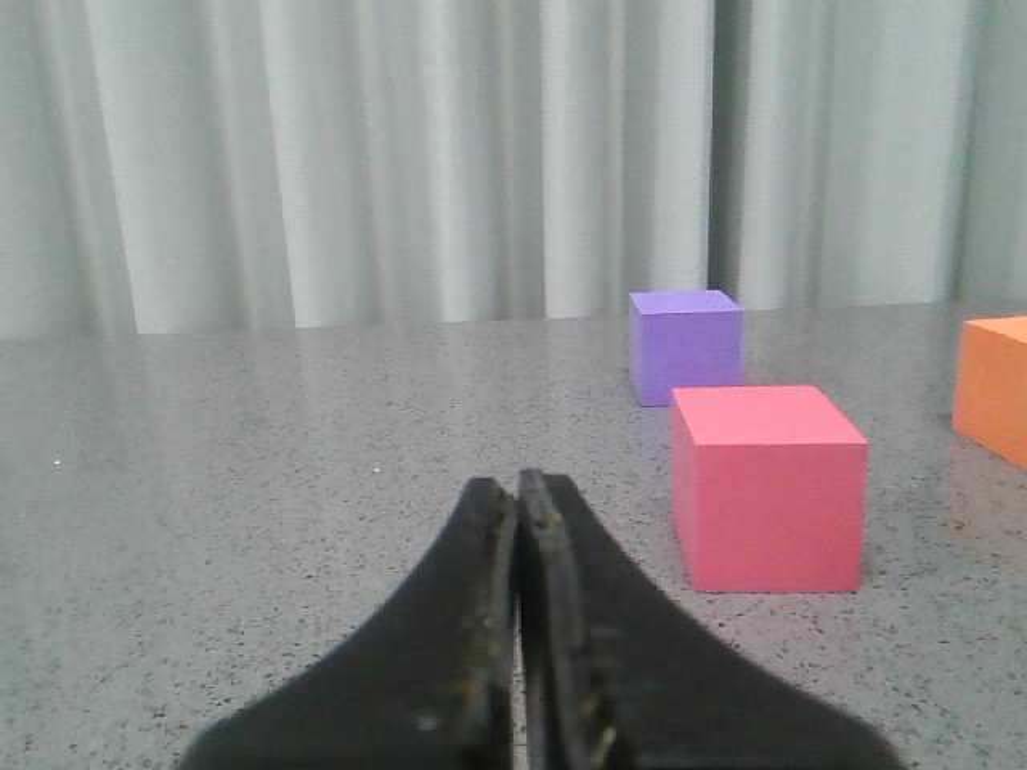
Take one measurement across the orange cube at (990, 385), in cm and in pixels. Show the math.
Actual size ~ 6.5 cm
Opposite edges: (990, 320), (990, 448)
Apparent size = 448 - 320 = 128 px
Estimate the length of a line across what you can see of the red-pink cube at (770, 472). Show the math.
Actual size ~ 8.1 cm
Opposite edges: (770, 387), (770, 591)
Apparent size = 591 - 387 = 204 px
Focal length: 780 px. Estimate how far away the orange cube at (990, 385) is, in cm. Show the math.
Distance = focal length * actual size / apparent size = 780 * 6.5 / 128 = 39.6 cm
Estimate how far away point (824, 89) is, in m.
0.696
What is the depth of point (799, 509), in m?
0.284
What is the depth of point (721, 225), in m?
0.726
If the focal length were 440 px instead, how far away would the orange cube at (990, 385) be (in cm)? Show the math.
Distance = focal length * actual size / apparent size = 440 * 6.5 / 128 = 22.3 cm
